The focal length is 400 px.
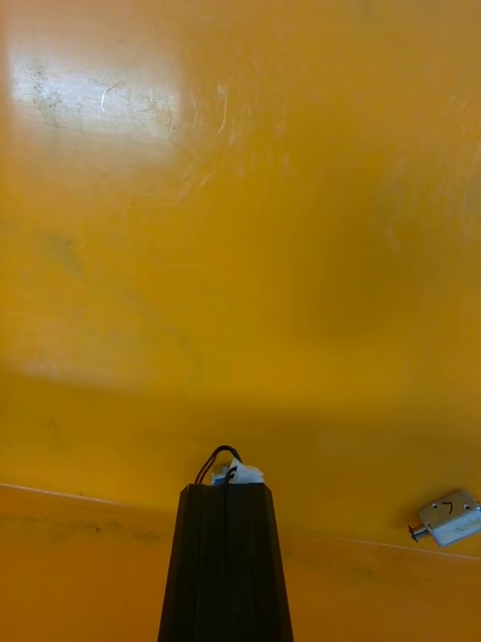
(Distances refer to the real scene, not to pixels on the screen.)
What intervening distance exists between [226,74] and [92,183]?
0.05 meters

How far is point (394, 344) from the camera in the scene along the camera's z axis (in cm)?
13.3

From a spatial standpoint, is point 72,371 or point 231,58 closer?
point 231,58

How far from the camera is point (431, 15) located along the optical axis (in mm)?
102

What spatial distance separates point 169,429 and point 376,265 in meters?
0.09

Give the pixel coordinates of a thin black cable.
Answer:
(224,448)

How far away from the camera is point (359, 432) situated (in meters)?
0.14

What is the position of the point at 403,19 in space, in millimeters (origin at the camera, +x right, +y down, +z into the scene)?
(46, -77, 103)

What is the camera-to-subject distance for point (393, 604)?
0.470 feet

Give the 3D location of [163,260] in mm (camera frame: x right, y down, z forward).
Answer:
(-21, -16, 125)

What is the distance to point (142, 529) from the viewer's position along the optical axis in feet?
0.50

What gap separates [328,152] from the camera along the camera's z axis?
114 millimetres

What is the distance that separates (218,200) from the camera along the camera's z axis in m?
0.12

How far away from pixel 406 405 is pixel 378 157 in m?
0.09

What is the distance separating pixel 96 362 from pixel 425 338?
11.3 centimetres

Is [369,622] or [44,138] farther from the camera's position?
[369,622]

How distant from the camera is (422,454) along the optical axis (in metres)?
0.15

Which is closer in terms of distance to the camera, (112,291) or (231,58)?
(231,58)
